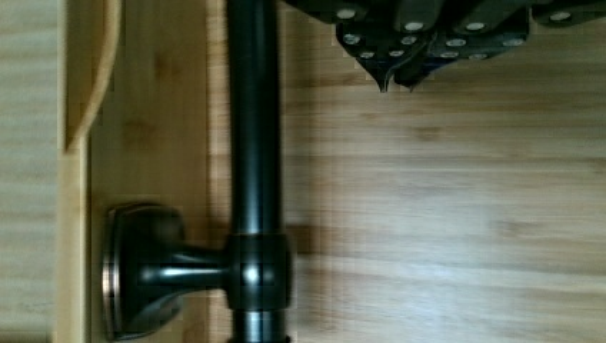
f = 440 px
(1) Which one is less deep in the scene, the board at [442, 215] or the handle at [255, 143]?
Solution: the handle
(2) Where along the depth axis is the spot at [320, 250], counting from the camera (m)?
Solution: 0.22 m
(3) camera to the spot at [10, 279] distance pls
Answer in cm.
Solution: 26 cm
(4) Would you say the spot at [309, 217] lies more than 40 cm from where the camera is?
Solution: no
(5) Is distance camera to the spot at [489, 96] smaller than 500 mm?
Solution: yes
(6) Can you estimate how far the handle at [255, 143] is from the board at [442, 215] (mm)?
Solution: 97 mm
